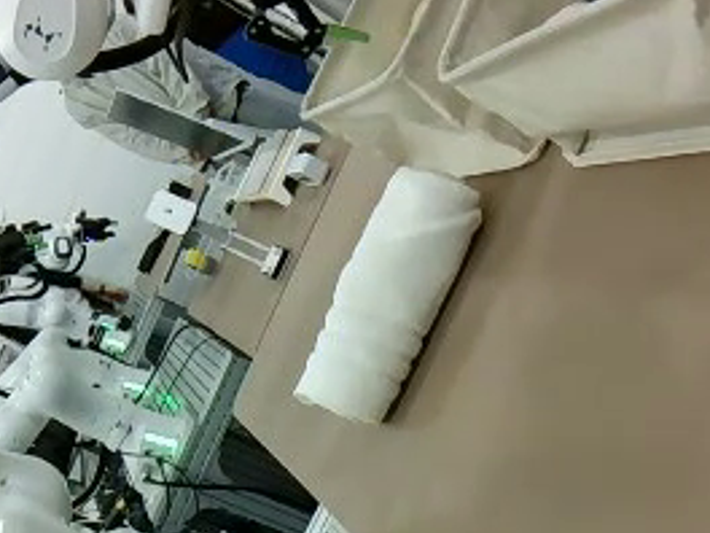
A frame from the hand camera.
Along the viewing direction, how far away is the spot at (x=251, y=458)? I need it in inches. About 83.1 inches.
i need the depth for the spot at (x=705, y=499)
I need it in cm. About 41.7 centimetres.
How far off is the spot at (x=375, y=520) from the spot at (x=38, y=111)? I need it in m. About 4.037 metres.
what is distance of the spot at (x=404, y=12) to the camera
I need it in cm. About 97.9 centimetres.
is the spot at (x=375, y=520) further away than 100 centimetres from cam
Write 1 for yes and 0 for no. 0
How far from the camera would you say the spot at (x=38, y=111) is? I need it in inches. About 171.6 inches.
